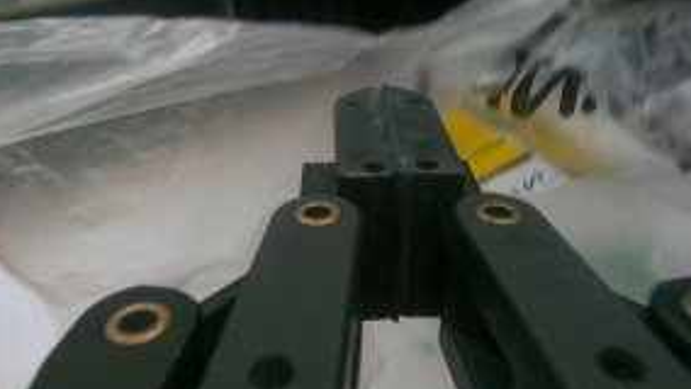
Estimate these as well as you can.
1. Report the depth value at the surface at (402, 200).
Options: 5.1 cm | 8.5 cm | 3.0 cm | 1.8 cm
8.5 cm
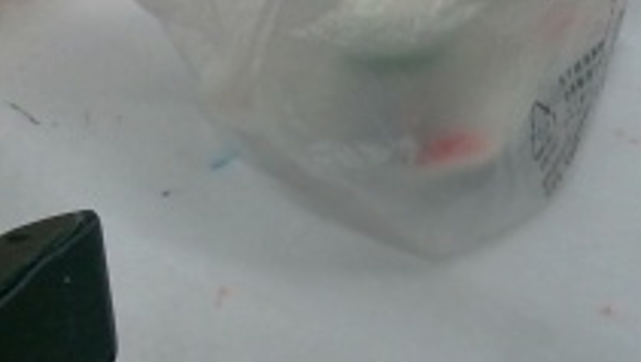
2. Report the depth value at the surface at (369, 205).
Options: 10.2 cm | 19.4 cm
19.4 cm
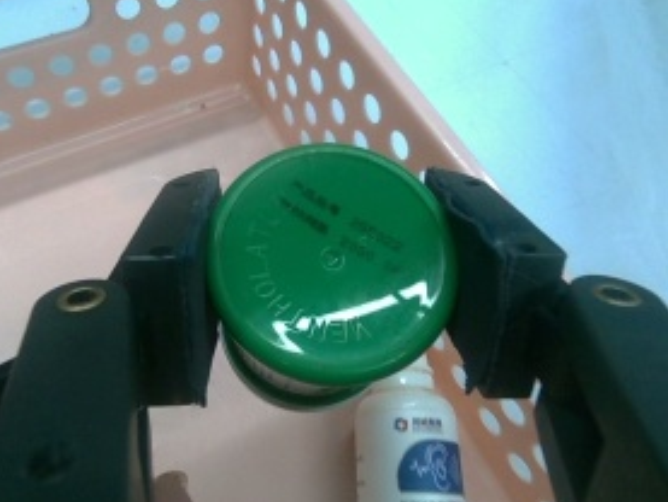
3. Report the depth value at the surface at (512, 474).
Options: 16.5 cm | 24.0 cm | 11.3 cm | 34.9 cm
16.5 cm
